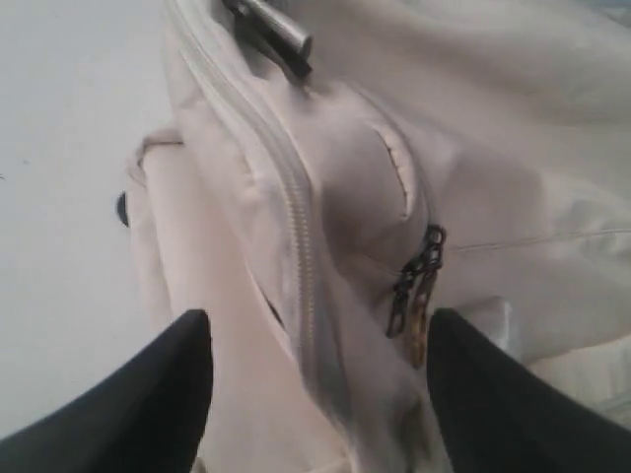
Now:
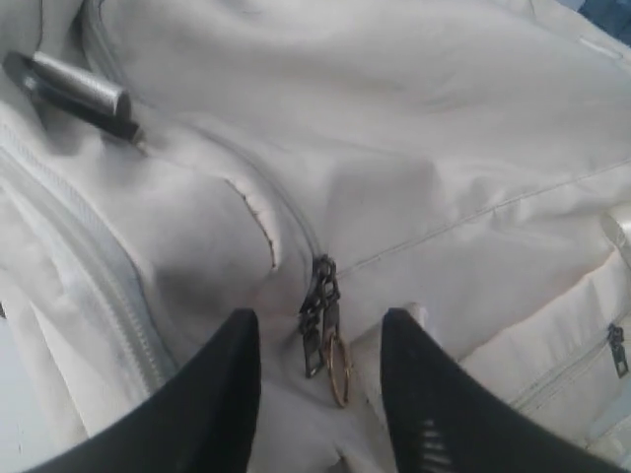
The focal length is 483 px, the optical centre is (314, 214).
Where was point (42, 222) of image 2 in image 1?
[243, 125]
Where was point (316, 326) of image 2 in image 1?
[408, 291]
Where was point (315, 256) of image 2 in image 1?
[430, 223]
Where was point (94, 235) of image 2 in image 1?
[282, 144]
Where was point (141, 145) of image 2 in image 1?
[306, 88]
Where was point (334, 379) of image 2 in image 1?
[417, 343]
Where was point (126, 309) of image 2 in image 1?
[302, 209]
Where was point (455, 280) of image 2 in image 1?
[535, 290]
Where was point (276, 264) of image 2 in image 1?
[407, 214]
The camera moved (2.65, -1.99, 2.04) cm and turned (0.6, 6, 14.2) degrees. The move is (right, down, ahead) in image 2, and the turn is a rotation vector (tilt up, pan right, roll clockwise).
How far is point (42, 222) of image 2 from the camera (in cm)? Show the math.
Same point in image 1: (243, 125)
Lens distortion: small
Corrected for the turn = (243, 125) rotated by (-0.6, -6, -14.2) degrees = (171, 155)
Parallax in x = 171 - 42 = 129 px
Pixels from centre = 171 - 314 = -143 px
Depth = (focal length * move right - pixels from centre * move ahead) / parallax = (483 * 2.65 - (-143) * 2.04) / 129 = (1279.95 - (-291.72)) / 129 = 1571.67 / 129 = 12.2 cm
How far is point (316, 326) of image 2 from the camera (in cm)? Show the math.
Same point in image 1: (408, 291)
Lens distortion: small
Corrected for the turn = (408, 291) rotated by (-0.6, -6, -14.2) degrees = (373, 276)
Parallax in x = 373 - 316 = 57 px
Pixels from centre = 373 - 314 = 59 px
Depth = (focal length * move right - pixels from centre * move ahead) / parallax = (483 * 2.65 - 59 * 2.04) / 57 = (1279.95 - 120.36) / 57 = 1159.59 / 57 = 20.3 cm
